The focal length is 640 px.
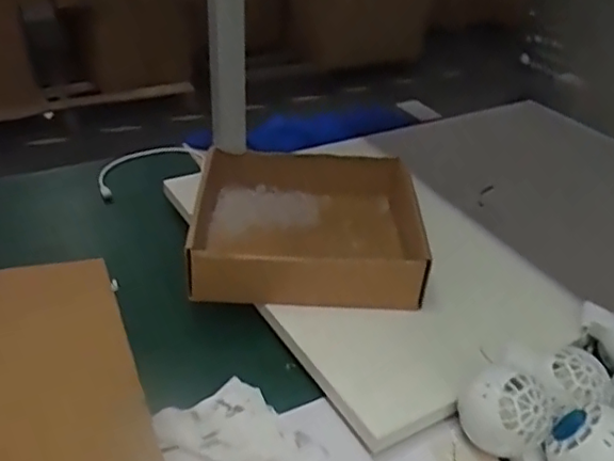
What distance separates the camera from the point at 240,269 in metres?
0.521

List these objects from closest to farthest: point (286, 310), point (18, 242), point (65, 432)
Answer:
point (286, 310) → point (65, 432) → point (18, 242)

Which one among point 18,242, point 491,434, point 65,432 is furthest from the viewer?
point 18,242

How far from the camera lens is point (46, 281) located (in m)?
0.624

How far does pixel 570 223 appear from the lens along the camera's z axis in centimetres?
103.7

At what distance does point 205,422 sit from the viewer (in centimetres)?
47.5

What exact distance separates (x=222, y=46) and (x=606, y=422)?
47.5cm

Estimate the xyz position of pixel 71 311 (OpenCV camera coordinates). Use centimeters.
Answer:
(-24.5, 8.4, 66.6)

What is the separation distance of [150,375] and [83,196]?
270mm

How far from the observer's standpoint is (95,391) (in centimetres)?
74.2

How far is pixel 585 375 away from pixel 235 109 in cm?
44.3

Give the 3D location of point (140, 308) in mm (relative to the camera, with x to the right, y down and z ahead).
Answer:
(-226, 106, 867)

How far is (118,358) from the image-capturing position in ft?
2.440

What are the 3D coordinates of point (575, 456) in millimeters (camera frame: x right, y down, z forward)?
(175, 147, 417)

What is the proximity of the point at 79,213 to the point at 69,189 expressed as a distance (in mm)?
49

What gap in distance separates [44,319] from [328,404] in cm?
33.4

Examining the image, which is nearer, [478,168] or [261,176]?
[261,176]

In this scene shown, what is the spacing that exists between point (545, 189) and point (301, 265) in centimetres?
60.7

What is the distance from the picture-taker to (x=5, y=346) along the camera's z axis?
0.672 meters

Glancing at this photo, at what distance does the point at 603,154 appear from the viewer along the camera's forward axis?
3.219 ft

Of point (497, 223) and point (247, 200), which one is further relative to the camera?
point (497, 223)

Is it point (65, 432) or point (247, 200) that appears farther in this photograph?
point (65, 432)

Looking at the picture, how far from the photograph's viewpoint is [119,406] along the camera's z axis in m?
0.769
